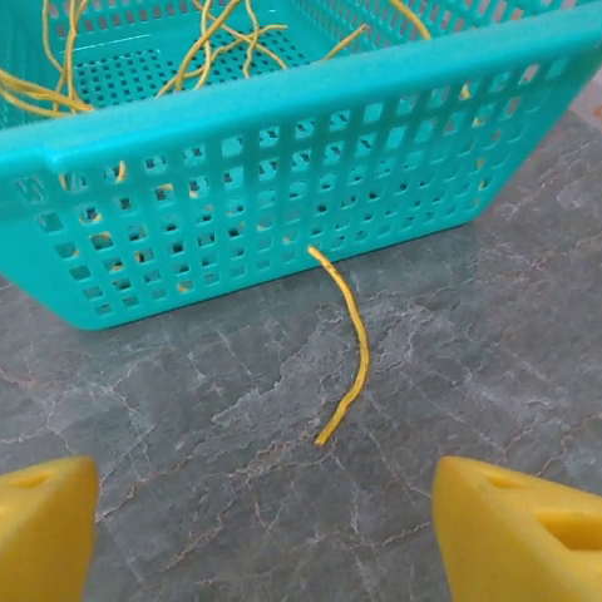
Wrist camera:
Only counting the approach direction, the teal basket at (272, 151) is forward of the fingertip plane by 0.08 meters.
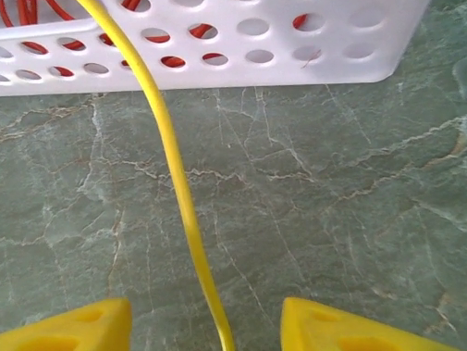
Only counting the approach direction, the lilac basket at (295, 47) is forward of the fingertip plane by 0.04 meters.
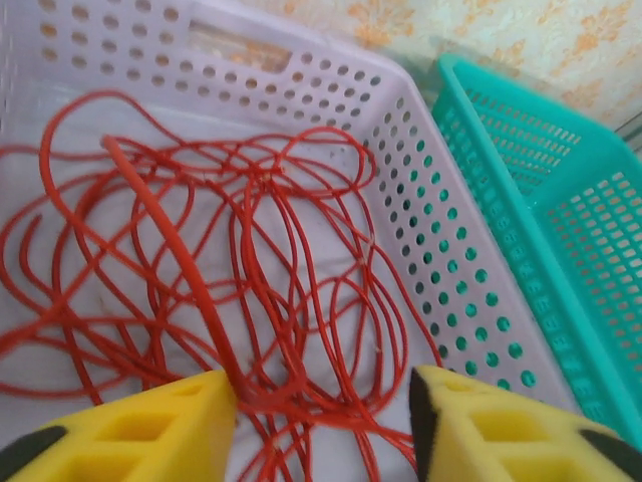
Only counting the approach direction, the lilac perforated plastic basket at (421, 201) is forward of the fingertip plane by 0.19 meters.
